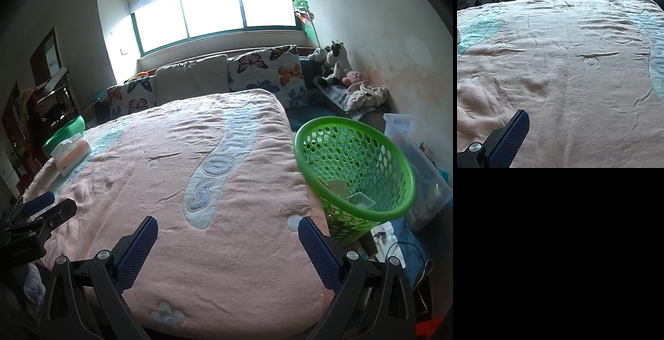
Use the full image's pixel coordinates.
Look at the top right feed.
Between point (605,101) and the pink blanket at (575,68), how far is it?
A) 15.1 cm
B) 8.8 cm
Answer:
B) 8.8 cm
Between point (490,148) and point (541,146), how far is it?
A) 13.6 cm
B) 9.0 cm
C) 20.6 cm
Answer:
A) 13.6 cm
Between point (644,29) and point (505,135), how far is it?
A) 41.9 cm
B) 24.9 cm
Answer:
A) 41.9 cm
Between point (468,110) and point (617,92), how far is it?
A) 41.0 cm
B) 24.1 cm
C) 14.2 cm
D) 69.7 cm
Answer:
B) 24.1 cm
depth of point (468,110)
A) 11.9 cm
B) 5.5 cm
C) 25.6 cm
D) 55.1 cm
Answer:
C) 25.6 cm
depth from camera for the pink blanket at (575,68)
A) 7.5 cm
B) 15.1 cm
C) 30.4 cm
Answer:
C) 30.4 cm
